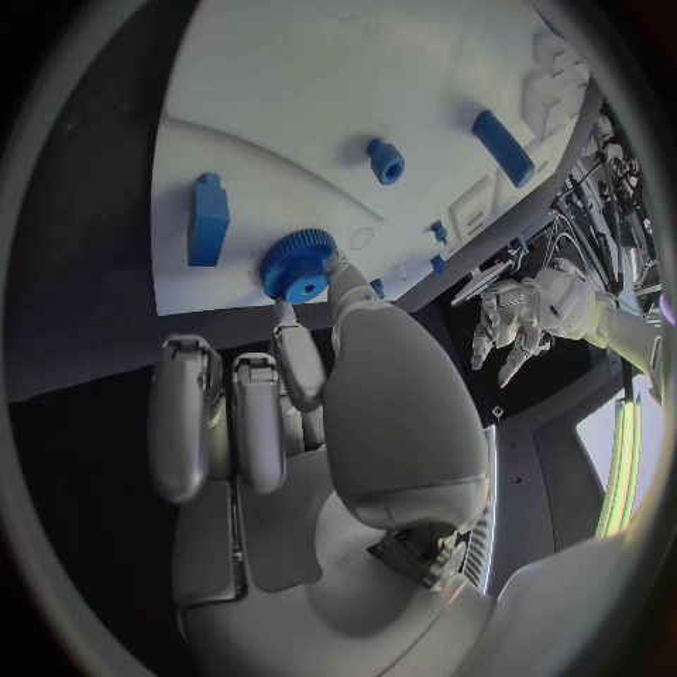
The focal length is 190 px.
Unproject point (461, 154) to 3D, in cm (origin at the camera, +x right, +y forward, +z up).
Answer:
(8.2, 8.3, 9.4)

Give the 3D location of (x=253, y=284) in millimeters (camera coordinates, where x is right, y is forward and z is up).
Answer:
(-60, 132, 32)

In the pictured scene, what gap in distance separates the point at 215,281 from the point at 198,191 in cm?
6.8

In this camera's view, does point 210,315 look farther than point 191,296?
Yes

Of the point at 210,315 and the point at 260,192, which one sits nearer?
the point at 260,192

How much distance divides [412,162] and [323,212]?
0.186 feet

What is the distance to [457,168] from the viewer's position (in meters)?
0.10

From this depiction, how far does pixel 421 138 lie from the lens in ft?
0.22

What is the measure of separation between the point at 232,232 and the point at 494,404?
304.6 centimetres

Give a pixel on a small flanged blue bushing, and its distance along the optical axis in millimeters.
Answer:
[384, 158], 61 millimeters

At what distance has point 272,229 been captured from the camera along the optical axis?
3.92 inches

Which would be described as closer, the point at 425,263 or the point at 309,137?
the point at 309,137

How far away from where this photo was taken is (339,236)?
0.13 meters

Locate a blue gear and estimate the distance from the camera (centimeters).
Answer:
(298,263), 11.4 centimeters

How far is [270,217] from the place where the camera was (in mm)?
92

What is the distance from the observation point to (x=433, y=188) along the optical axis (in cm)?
12.2

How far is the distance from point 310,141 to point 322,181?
0.105ft

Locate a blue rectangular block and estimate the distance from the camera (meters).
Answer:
(209,220), 0.050 meters

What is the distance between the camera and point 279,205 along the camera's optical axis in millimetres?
88

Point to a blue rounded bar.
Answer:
(504,148)

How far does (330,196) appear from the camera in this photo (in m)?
0.10
